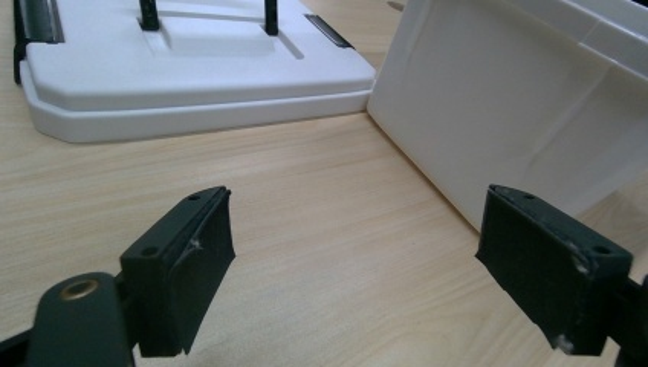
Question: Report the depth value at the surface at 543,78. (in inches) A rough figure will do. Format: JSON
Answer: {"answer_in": 7}

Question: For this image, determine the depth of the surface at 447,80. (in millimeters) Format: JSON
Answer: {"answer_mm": 219}

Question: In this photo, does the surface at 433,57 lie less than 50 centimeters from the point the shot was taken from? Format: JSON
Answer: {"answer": true}

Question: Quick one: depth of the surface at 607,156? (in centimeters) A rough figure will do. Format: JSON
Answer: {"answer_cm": 16}

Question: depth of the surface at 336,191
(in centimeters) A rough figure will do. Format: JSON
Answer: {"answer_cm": 23}

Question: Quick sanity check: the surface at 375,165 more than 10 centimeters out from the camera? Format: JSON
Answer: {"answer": true}

